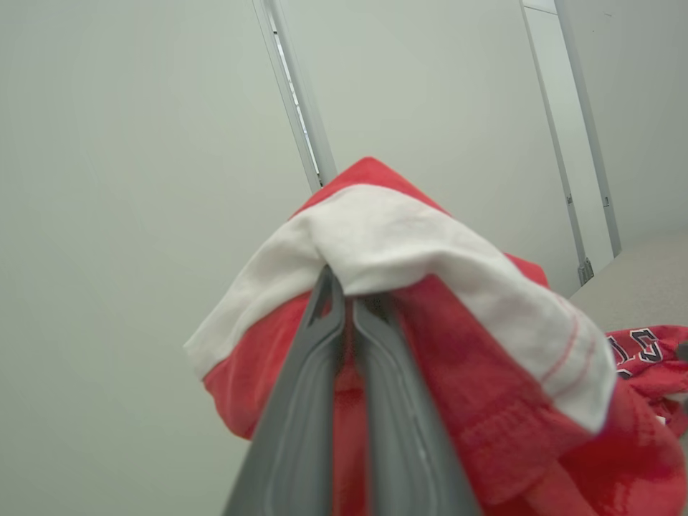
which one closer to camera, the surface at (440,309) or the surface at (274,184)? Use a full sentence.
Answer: From the camera's viewpoint, the closer of the surface at (440,309) and the surface at (274,184) is the surface at (440,309).
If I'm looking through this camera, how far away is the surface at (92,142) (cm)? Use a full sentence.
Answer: The surface at (92,142) appears at a camera distance of 52.9 cm.
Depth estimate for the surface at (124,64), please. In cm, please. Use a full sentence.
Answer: Measured from the camera, the surface at (124,64) is 55.8 cm away.
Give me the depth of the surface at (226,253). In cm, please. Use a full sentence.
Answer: Measured from the camera, the surface at (226,253) is 63.2 cm away.
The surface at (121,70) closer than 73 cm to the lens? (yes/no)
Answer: yes
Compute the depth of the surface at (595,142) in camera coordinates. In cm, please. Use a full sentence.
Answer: The surface at (595,142) has a depth from the camera of 122.2 cm.
